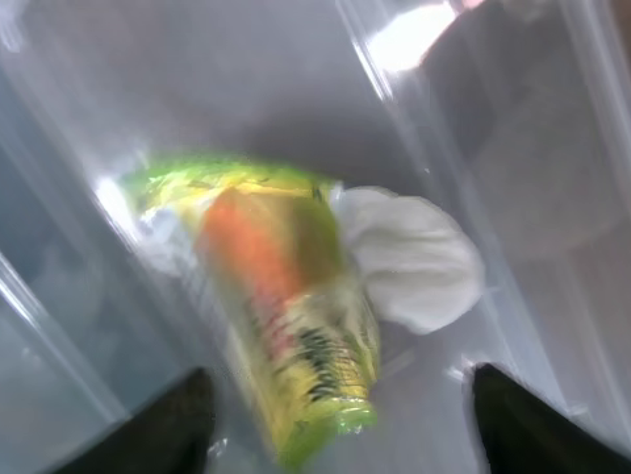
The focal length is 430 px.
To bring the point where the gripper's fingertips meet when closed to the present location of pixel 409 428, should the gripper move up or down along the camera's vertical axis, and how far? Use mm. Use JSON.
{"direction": "down", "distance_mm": 58}

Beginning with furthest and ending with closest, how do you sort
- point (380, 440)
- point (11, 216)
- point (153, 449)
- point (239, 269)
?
1. point (380, 440)
2. point (11, 216)
3. point (239, 269)
4. point (153, 449)

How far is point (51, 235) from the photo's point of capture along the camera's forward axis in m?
0.165

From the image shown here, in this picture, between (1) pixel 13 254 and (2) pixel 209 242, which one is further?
(1) pixel 13 254

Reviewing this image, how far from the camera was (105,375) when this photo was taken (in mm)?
177

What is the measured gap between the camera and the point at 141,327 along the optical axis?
175 millimetres

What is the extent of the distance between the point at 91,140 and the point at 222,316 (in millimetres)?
87

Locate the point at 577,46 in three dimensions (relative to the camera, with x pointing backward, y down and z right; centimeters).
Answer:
(-18.4, -8.5, 11.8)

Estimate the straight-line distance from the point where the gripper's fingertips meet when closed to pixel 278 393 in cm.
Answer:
2.0

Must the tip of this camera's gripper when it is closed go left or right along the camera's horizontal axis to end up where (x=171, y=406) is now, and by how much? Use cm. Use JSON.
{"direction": "left", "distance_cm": 2.9}

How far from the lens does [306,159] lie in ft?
0.573

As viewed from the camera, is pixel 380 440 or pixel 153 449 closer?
pixel 153 449

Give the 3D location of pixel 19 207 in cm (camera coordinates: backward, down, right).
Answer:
(-16.1, -1.1, -10.9)

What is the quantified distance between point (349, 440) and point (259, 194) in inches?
5.24

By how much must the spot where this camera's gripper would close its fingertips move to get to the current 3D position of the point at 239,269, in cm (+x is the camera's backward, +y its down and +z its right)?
(-2.6, -2.5, -2.5)

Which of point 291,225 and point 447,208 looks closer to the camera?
point 291,225

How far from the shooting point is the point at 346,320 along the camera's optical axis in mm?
118

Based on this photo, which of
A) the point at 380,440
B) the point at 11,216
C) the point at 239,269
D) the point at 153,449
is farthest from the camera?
the point at 380,440

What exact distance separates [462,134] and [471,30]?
1.69 inches

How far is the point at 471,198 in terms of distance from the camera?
0.186 m

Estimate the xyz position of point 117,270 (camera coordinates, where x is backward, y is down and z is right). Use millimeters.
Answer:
(-170, 13, -77)

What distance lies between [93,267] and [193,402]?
0.362ft

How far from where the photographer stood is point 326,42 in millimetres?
168

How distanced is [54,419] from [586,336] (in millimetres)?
249

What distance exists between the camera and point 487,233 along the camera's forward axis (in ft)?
0.609

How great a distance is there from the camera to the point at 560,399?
8.33 inches

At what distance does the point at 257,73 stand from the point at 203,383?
123 millimetres
